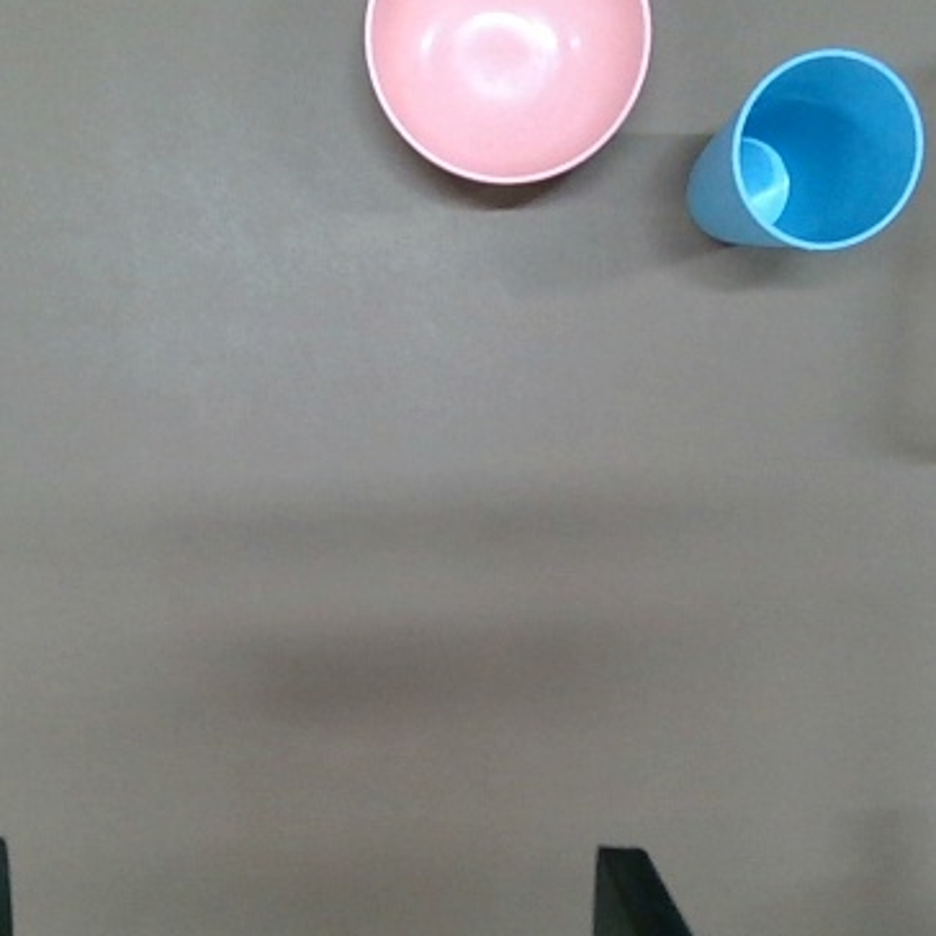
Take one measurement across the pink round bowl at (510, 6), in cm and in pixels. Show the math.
Real size: about 13.4 cm
Opposite edges: (366, 34), (649, 34)
Apparent size = 649 - 366 = 283 px
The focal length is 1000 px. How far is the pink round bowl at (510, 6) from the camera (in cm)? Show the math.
Depth = focal length * real size / apparent size = 1000 * 13.4 / 283 = 47.3 cm
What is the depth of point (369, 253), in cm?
53.3
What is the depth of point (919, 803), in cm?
58.4
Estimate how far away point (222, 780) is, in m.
0.575
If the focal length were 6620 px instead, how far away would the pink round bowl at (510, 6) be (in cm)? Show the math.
Depth = focal length * real size / apparent size = 6620 * 13.4 / 283 = 313.5 cm
